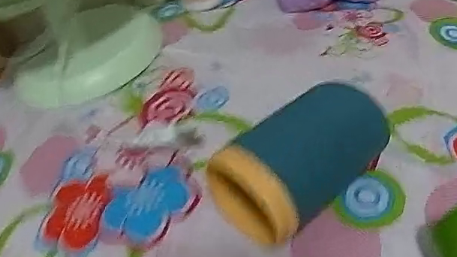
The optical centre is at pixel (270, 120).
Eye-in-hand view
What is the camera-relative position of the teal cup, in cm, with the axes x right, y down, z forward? 1.8, 1.1, 25.7
